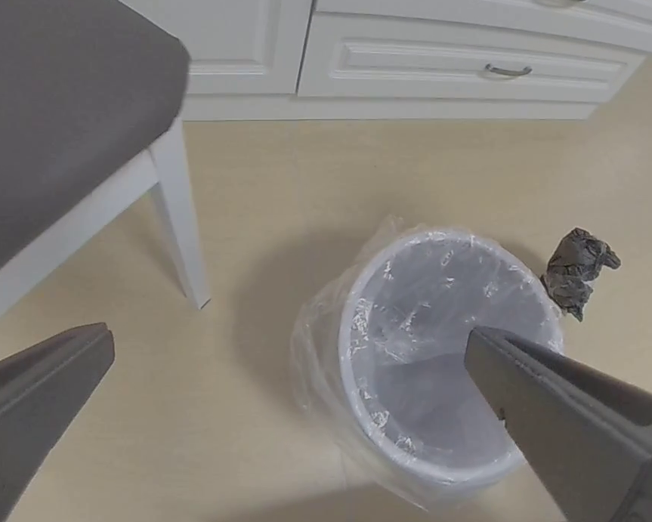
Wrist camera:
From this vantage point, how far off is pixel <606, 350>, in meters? About 0.660 m.
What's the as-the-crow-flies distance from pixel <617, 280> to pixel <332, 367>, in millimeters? Somewhere around 701 mm.
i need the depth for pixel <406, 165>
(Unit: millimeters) It's about 724 mm away.
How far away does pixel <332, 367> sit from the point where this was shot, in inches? Somewhere near 13.3 in.
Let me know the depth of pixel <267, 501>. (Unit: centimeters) Depth: 48.7 cm.
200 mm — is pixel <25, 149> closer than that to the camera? Yes
